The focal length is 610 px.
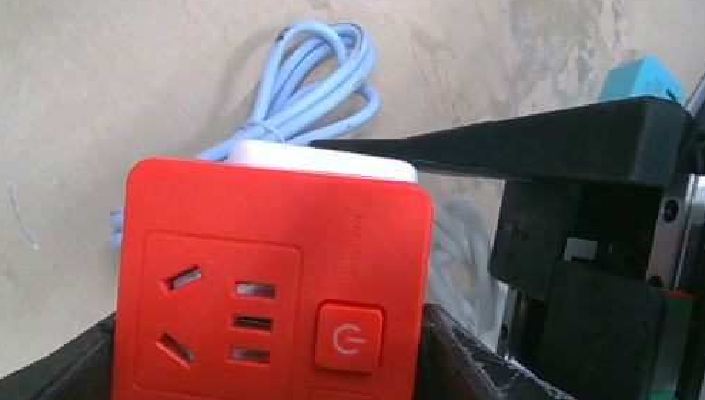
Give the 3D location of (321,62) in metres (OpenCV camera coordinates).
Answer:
(-0.018, -0.080, 0.358)

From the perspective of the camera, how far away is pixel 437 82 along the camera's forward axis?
40.0 centimetres

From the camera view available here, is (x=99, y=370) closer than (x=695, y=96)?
Yes

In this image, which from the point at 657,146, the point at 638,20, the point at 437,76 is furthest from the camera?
the point at 638,20

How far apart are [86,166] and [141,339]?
0.637ft

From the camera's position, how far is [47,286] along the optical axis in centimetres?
26.6

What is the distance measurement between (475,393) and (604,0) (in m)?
0.478

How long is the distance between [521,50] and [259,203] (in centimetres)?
37.3

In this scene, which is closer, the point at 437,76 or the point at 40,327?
the point at 40,327

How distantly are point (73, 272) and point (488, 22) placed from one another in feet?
1.034

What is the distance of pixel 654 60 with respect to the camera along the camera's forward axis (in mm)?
481

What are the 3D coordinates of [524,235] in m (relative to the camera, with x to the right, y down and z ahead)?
(0.060, 0.012, 0.221)

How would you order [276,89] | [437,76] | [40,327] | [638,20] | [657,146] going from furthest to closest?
[638,20] > [437,76] > [276,89] > [40,327] > [657,146]

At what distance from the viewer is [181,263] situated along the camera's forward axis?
0.377 feet

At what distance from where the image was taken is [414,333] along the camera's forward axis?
4.54 inches

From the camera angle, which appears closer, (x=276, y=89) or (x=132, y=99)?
(x=132, y=99)

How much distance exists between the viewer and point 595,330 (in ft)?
0.568

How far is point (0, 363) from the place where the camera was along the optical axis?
0.824ft

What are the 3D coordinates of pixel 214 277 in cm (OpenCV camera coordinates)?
(-2.6, 1.5, 11.4)

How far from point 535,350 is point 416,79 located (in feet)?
0.723

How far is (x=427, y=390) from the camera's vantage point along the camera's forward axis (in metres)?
0.131

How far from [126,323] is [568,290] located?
0.131 meters

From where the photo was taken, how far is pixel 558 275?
0.196 meters
